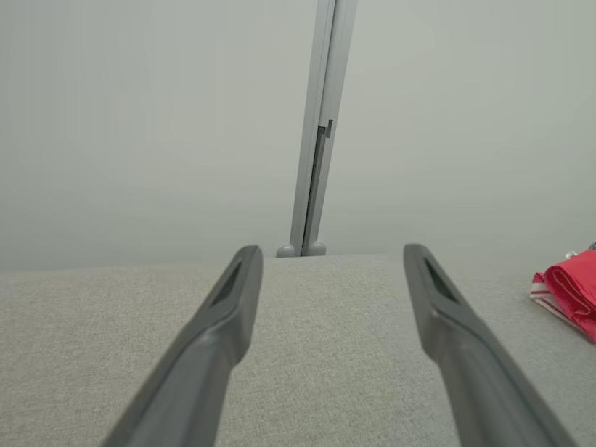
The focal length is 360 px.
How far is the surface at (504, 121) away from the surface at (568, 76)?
They're about 19.4 centimeters apart.
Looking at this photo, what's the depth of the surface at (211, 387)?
Approximately 6.9 centimeters.
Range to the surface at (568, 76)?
That's 75.0 centimeters.
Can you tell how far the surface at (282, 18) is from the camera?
57.5 centimeters, roughly.
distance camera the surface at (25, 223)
Somewhere near 59.7 centimeters.
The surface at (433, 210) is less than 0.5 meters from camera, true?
no
